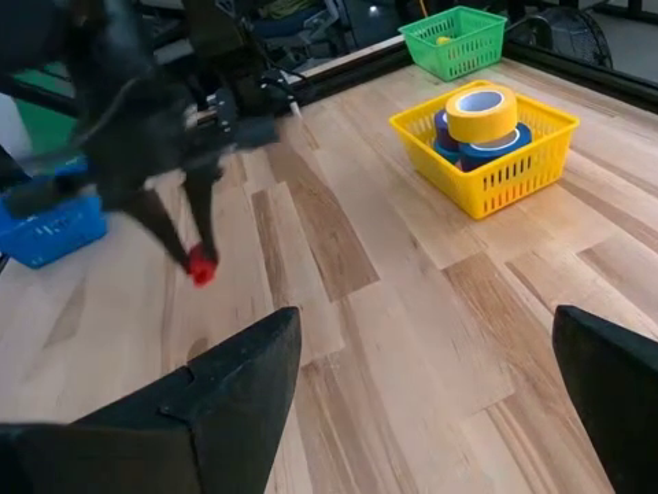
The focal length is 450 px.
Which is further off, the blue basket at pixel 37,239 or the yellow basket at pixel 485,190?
blue basket
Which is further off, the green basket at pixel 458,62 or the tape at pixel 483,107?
green basket
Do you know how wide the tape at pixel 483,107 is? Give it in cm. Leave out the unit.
5.6
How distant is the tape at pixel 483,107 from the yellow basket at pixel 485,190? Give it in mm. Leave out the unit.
83
